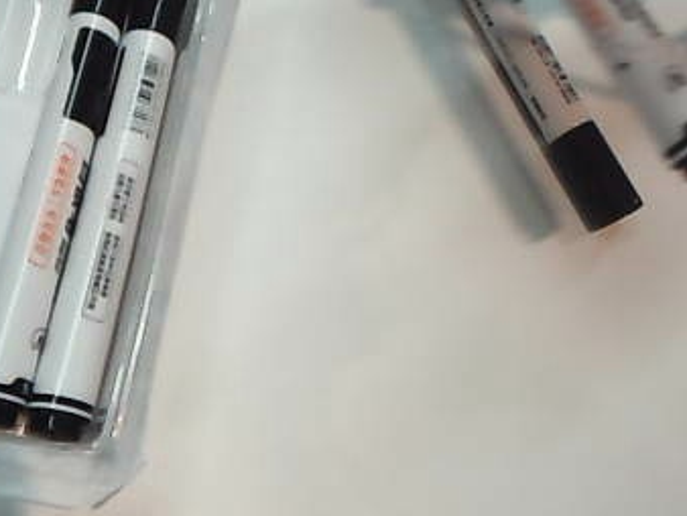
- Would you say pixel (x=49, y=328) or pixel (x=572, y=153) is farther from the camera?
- Pixel (x=572, y=153).
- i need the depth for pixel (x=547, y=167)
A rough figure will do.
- 12 inches.
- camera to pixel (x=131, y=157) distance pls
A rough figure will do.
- 9 inches.
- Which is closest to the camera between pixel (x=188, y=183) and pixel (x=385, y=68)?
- Pixel (x=188, y=183).
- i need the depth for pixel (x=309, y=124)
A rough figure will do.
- 11 inches.
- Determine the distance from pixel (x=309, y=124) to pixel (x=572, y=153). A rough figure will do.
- 3 inches.
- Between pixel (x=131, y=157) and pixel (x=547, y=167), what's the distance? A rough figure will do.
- 5 inches.
